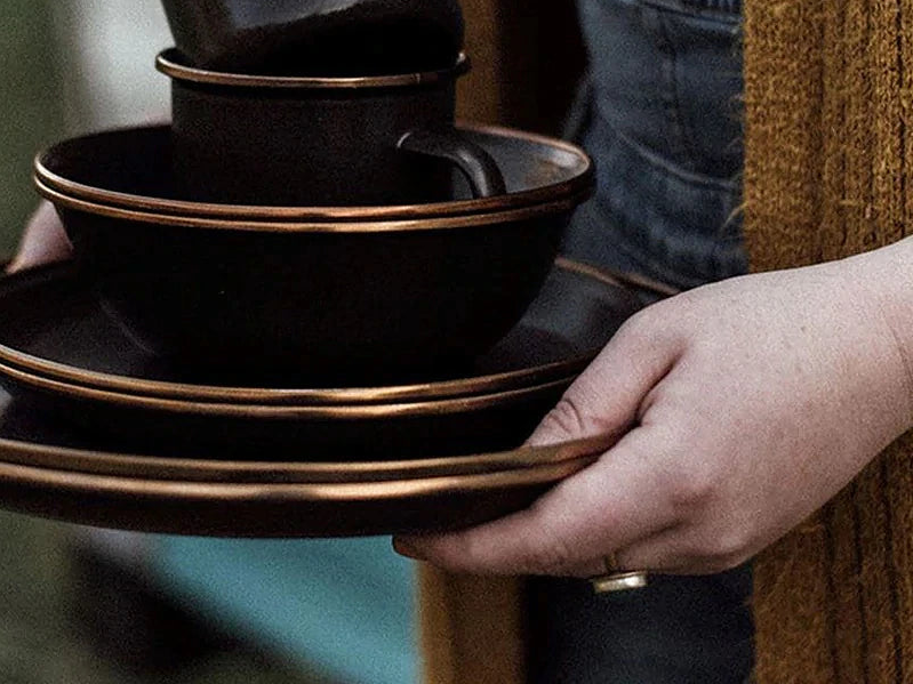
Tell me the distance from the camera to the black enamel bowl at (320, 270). Around 0.767 m.
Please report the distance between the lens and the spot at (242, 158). About 0.796 m.
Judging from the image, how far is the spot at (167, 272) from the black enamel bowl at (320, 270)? My estimate is 0.045 m.
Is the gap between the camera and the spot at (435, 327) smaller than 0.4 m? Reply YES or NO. NO
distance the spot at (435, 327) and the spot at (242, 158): I'd say 0.074 m.
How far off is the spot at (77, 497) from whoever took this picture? Estimated at 0.732 m.
